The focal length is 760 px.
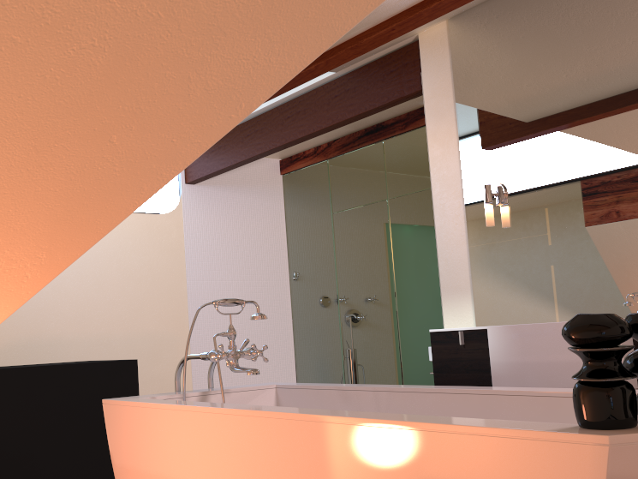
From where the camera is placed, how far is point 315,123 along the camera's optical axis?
5099mm

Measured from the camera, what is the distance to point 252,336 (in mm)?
6611

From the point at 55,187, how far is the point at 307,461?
897mm

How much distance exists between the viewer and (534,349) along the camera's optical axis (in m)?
3.13

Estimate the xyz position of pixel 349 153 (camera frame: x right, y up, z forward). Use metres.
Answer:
(0.26, 0.71, 6.39)

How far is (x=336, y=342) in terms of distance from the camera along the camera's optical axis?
6419mm

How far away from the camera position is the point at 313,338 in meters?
6.67

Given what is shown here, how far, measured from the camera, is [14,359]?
5323mm

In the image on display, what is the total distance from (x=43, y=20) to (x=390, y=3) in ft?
5.01

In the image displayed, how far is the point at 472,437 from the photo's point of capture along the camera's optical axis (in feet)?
4.83

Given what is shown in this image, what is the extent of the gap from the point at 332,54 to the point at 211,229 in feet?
11.2

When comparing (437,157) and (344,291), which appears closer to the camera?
(437,157)

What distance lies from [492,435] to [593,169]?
7.61 feet

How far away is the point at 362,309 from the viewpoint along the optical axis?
20.3 feet

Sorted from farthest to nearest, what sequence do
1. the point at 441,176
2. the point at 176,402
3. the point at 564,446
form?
1. the point at 441,176
2. the point at 176,402
3. the point at 564,446

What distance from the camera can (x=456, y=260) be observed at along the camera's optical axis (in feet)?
13.4

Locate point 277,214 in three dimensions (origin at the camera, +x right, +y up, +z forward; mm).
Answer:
(-379, 226, 7006)

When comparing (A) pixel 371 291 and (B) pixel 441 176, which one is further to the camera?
(A) pixel 371 291

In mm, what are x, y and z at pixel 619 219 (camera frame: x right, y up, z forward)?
(1309, 84, 3346)

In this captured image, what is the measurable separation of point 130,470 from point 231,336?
62 cm

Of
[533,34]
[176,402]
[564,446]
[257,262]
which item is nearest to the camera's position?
[564,446]

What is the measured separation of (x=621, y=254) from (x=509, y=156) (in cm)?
78

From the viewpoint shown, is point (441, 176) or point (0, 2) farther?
point (441, 176)
